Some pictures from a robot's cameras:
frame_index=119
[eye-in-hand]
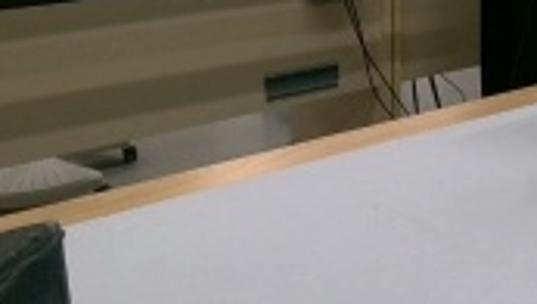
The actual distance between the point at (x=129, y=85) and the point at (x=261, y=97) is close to 33 centimetres.
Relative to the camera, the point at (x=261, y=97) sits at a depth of 167 centimetres.
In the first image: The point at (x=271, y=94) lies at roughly 168 centimetres from the camera.
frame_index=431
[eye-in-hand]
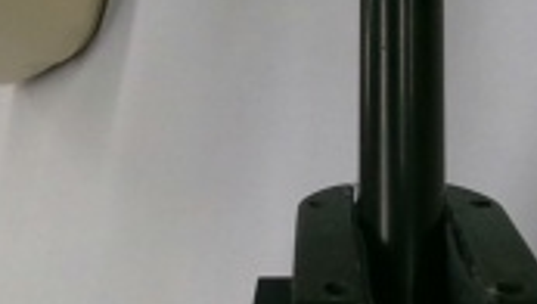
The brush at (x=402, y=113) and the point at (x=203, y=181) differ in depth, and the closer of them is the brush at (x=402, y=113).
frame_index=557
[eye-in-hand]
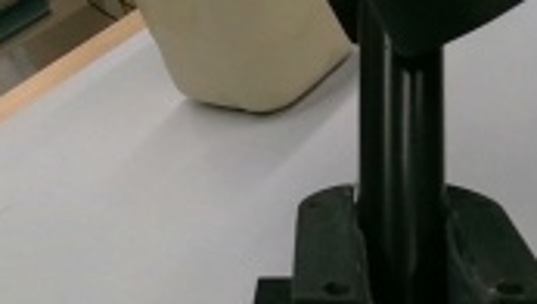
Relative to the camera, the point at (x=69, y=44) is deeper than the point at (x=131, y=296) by 134 centimetres.
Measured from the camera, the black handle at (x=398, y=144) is 8 centimetres away.
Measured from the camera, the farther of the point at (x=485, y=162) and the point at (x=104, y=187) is the point at (x=104, y=187).
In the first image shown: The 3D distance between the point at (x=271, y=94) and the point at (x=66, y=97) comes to 48 centimetres.
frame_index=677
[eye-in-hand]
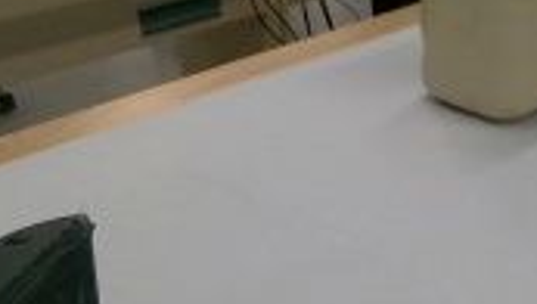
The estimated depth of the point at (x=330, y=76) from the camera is 50 centimetres.
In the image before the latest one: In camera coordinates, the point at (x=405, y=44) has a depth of 7 centimetres.
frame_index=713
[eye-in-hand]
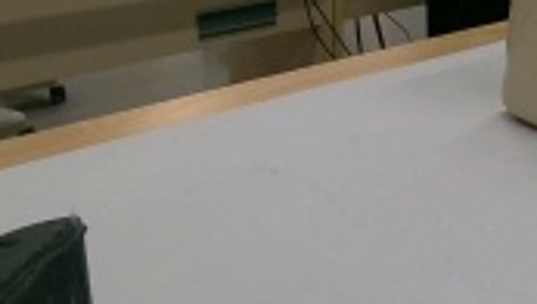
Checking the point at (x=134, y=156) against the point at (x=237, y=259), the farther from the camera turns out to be the point at (x=134, y=156).
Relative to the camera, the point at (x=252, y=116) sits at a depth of 46 centimetres.
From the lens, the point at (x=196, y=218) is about 34 centimetres away.
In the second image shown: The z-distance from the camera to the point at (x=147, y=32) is 27 centimetres.
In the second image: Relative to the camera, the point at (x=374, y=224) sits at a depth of 8 centimetres.
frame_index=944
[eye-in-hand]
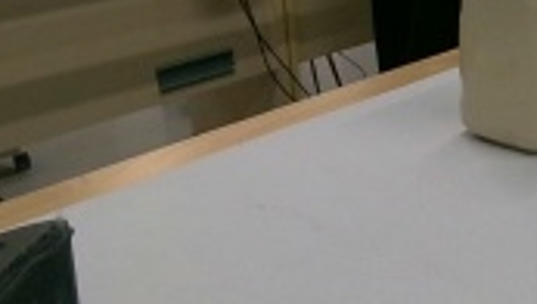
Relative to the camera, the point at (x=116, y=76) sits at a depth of 155 centimetres.
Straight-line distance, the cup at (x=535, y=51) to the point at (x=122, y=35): 124 centimetres.
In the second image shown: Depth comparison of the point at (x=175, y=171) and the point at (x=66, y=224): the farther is the point at (x=66, y=224).
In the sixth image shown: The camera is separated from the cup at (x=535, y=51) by 40 centimetres.
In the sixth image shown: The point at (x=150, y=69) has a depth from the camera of 159 centimetres.
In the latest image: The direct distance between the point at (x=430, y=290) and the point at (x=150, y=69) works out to 135 centimetres.
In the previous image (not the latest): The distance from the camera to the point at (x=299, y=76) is 58 centimetres.
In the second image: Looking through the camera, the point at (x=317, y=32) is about 20 centimetres away.
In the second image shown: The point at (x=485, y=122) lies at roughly 15 centimetres from the camera.
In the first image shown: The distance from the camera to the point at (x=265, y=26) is 161 centimetres.
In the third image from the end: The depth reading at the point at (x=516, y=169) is 35 centimetres.
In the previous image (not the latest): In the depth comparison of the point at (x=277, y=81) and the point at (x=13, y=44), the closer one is the point at (x=277, y=81).
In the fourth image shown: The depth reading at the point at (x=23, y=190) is 38 centimetres.
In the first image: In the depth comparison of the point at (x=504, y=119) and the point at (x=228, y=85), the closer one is the point at (x=504, y=119).
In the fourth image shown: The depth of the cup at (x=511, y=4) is 36 centimetres.
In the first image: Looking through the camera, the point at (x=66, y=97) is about 146 centimetres away.
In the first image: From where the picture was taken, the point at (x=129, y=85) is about 152 centimetres away.
